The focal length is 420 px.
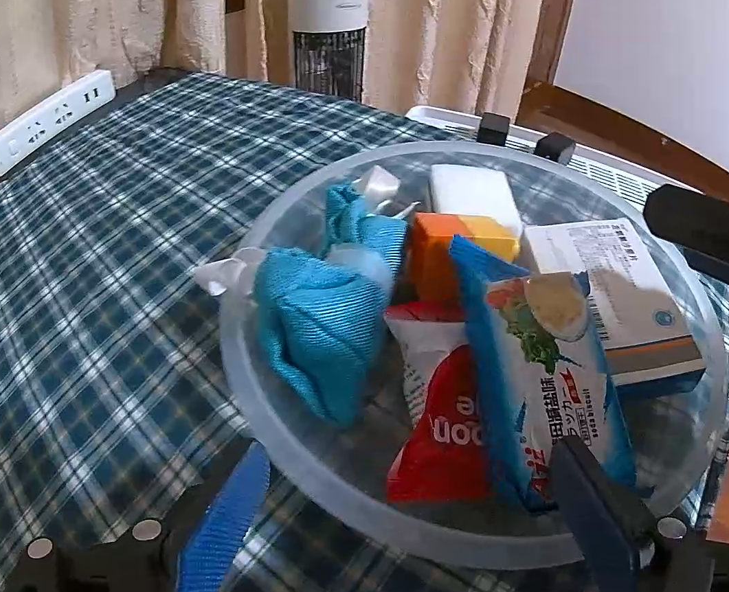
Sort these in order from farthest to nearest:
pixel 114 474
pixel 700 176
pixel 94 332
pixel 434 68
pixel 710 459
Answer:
pixel 700 176
pixel 434 68
pixel 94 332
pixel 114 474
pixel 710 459

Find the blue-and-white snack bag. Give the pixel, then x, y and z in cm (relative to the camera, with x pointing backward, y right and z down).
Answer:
(554, 386), at (-12.1, 5.9, 2.8)

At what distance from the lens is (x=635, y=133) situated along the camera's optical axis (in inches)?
77.69

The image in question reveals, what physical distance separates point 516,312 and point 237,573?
13.3 centimetres

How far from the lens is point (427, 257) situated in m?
0.173

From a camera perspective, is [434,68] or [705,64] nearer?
[434,68]

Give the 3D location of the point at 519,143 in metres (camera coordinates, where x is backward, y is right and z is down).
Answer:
(-0.583, 0.228, -0.236)

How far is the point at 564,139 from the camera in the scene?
0.520 m

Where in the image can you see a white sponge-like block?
(473, 194)

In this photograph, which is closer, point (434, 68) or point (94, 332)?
point (94, 332)

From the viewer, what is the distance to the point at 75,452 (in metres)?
0.147

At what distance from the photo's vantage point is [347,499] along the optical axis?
109 millimetres

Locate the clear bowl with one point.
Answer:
[244,365]

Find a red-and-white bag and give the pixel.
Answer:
(444,428)

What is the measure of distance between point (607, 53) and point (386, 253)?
2493 millimetres

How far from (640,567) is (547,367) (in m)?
0.077

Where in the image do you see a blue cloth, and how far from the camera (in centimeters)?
[319, 332], 13.4 centimeters

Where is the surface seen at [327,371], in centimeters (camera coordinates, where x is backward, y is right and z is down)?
(-14.5, -1.3, 2.6)

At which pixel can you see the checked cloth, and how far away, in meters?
[86,270], 0.220 meters

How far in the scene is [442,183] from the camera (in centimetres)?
21.6

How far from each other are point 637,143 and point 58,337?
267.7 cm

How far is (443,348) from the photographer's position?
0.141 meters

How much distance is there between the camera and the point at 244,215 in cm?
24.7
